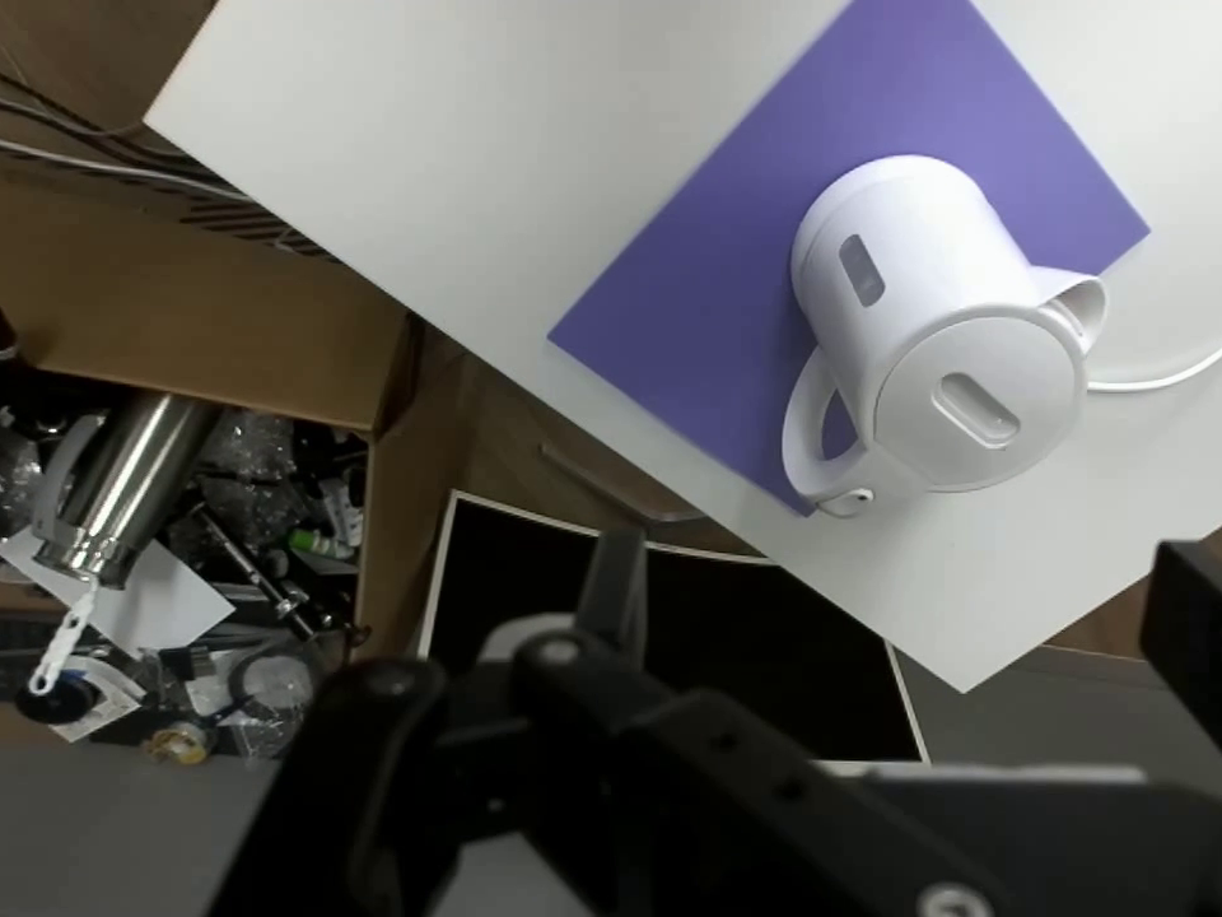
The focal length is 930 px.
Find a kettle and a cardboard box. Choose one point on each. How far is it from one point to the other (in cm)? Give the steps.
Kettle: at (955, 329), depth ≈ 45.0 cm
Cardboard box: at (152, 303), depth ≈ 96.1 cm
Gap in the image plane ≈ 70.7 cm
Depth gap = 96.1 − 45.0 = 51.1 cm
Distance = √(gap in the image plane² + depth gap²) = √(70.7² + 51.1²) = 87.2 cm
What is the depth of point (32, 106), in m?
1.169
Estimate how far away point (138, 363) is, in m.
0.905
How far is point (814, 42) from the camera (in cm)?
53.6
